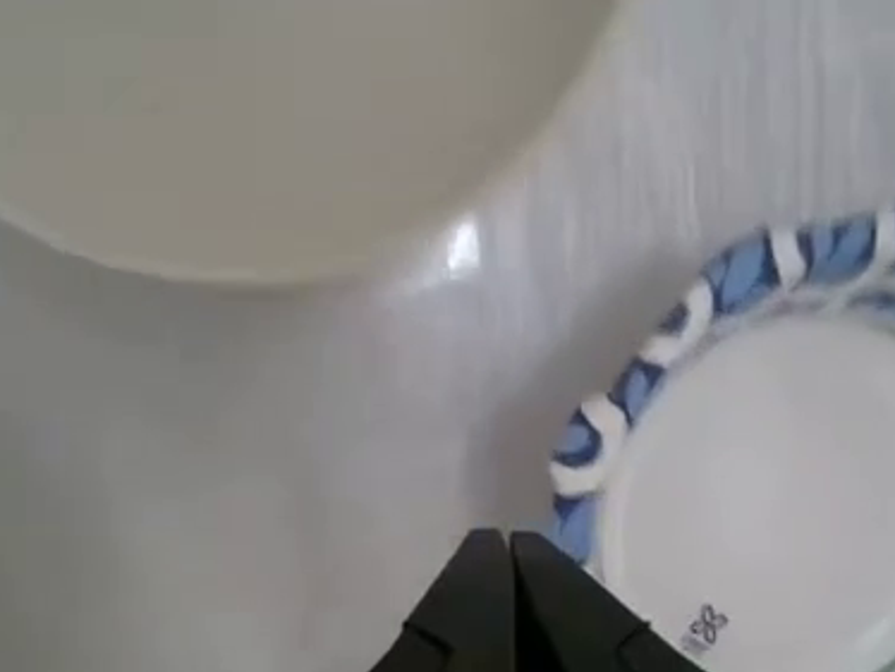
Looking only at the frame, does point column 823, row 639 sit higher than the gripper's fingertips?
no

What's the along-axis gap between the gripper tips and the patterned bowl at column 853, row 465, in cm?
roughly 12.5 cm

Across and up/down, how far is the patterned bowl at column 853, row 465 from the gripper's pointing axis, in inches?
right: 4.8 in, down: 1.5 in

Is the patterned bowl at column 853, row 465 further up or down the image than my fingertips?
up

